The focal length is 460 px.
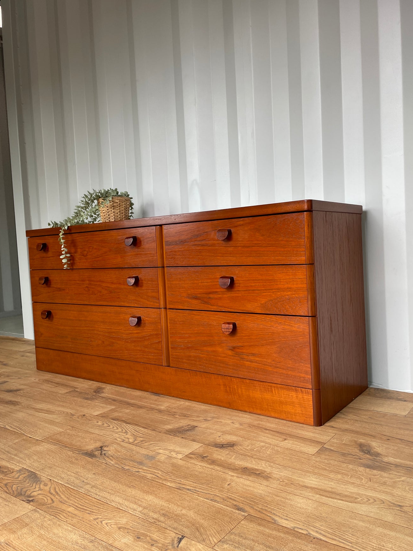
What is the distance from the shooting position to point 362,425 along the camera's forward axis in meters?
1.40

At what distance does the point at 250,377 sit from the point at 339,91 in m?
1.12

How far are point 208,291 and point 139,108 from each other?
1302 millimetres

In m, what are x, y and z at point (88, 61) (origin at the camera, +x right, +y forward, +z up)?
(-0.68, 2.67, 1.24)

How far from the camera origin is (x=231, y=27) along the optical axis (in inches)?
80.8

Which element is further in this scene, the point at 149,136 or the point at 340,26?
the point at 149,136

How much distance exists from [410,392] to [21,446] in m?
1.33

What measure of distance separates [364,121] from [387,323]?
753mm

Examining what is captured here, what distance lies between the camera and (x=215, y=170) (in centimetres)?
218

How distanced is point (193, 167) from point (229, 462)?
146cm

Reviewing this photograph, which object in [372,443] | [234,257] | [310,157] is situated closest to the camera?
[372,443]

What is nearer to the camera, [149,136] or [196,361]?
[196,361]

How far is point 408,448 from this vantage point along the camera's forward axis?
4.03ft

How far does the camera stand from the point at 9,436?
4.83 feet

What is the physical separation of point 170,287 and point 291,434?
0.69 metres

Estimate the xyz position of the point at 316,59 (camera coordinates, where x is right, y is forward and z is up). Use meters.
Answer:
(0.43, 1.80, 0.84)

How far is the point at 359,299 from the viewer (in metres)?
1.69

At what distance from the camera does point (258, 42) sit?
196 centimetres

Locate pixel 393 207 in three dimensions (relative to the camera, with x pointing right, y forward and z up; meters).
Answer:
(0.68, 1.67, 0.25)

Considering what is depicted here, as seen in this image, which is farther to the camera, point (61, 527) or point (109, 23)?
point (109, 23)

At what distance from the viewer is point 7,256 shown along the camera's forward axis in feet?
14.9

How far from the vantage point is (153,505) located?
102 centimetres

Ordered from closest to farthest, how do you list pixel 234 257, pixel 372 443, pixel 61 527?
1. pixel 61 527
2. pixel 372 443
3. pixel 234 257
